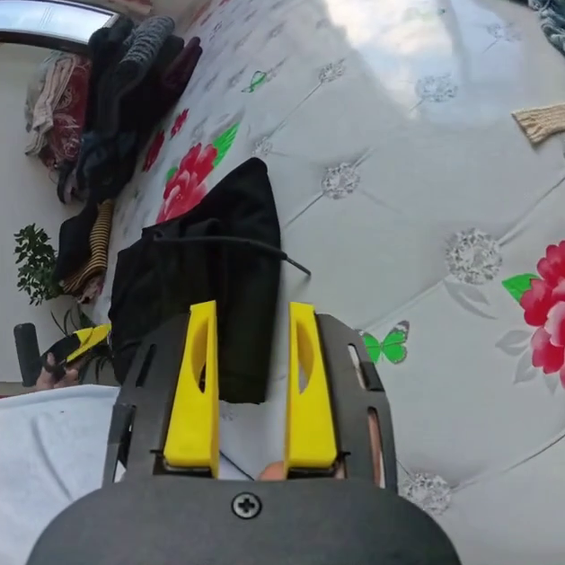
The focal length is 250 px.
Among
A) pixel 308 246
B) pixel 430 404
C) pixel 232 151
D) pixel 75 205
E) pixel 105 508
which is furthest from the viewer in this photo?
pixel 75 205

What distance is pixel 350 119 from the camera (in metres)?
0.218

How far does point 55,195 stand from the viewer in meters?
1.137

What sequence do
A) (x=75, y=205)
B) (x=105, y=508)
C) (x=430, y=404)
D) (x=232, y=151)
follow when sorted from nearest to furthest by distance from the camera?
(x=105, y=508) < (x=430, y=404) < (x=232, y=151) < (x=75, y=205)

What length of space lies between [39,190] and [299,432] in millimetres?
1893

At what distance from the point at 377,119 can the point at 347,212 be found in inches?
3.74

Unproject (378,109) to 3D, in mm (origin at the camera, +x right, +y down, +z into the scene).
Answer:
(93, -158, 199)

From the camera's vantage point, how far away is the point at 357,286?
0.630 feet

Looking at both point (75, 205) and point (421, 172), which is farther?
point (75, 205)

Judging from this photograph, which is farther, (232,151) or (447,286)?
(232,151)

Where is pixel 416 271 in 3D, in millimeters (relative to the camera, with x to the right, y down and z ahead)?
(93, -9, 165)

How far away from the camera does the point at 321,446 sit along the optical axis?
2.33 inches

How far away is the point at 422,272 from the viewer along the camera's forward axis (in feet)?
0.532

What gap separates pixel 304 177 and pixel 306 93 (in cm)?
12.2

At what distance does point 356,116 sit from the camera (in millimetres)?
214

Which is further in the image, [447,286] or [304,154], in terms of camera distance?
[304,154]

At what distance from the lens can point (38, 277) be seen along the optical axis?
972 mm

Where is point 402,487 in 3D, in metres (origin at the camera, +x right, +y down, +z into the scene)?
(0.091, 0.136, 0.131)

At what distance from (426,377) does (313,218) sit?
15.8 centimetres

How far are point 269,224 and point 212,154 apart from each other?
23.6cm

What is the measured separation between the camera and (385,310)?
6.86 inches

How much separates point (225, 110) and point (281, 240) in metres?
0.318

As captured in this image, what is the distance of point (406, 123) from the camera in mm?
182
